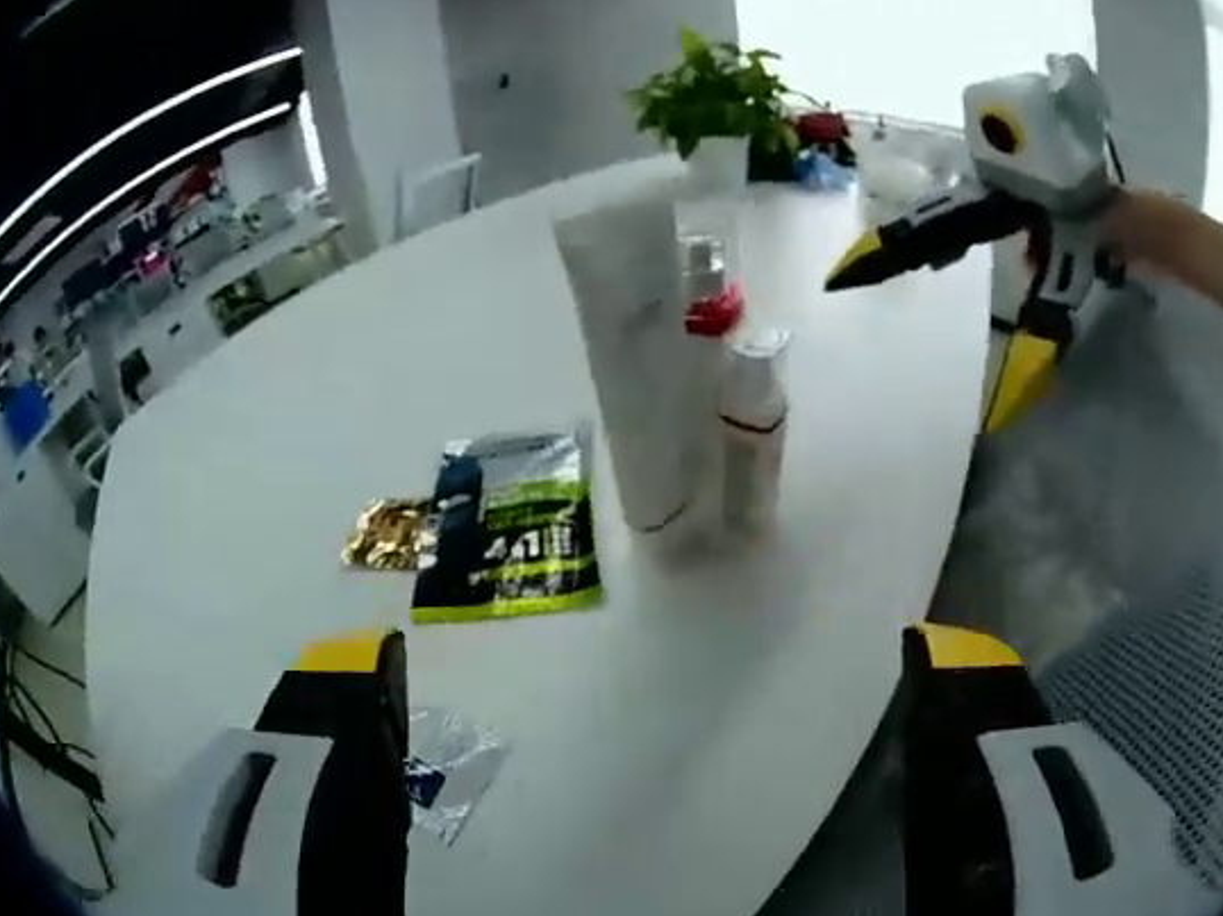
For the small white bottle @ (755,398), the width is 0.030 m.
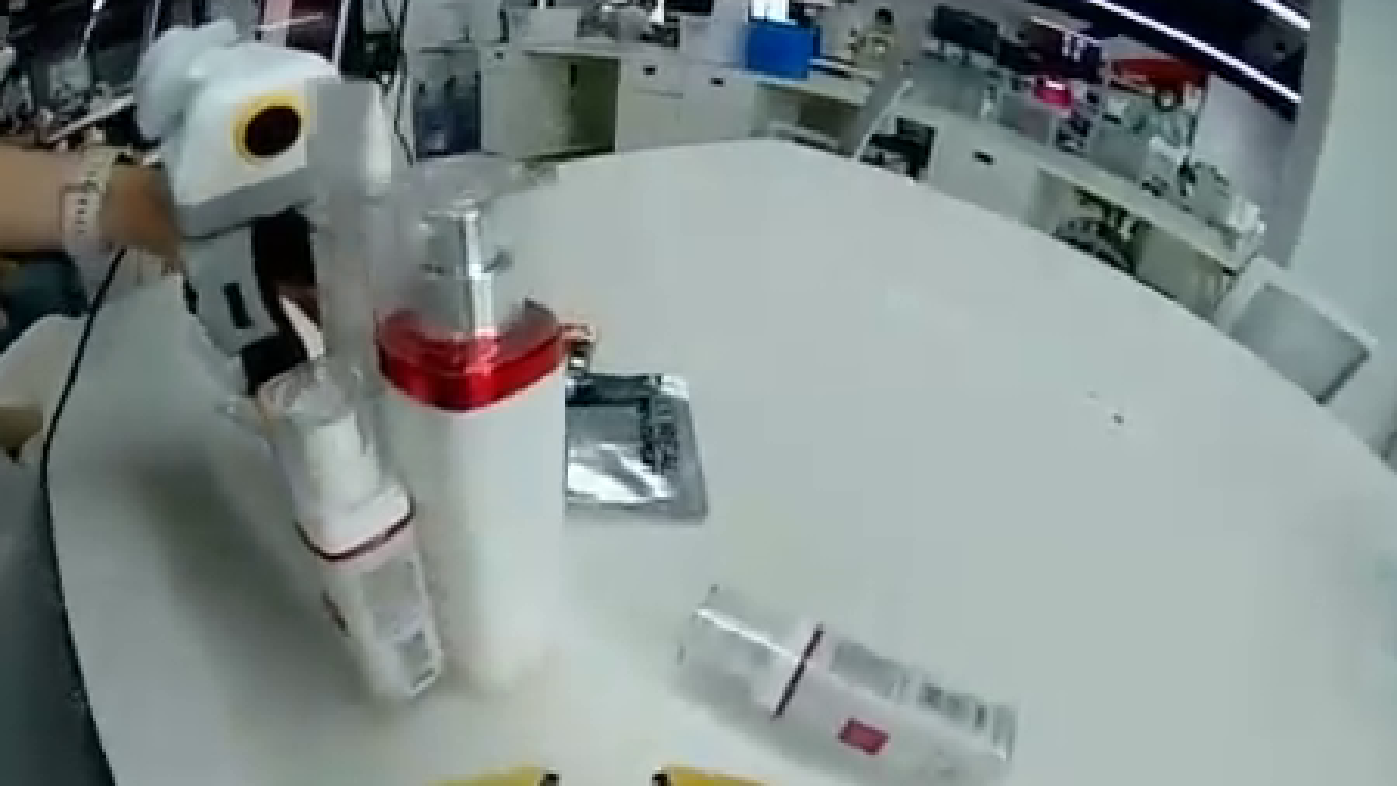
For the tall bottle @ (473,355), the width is 0.044 m.
